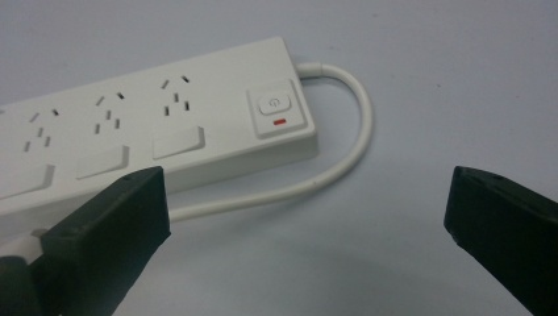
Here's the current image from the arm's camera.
Input: So how far is the surface at (41, 216) from the surface at (333, 250) (metres)? Leave out the unit.
Output: 0.166
Input: For this image, is the surface at (187, 138) less than 0.3 m away from the camera? Reply YES or NO.
Output: YES
Input: What's the distance from my viewpoint to the square power button (metres)? Leave out the unit.
Output: 0.163
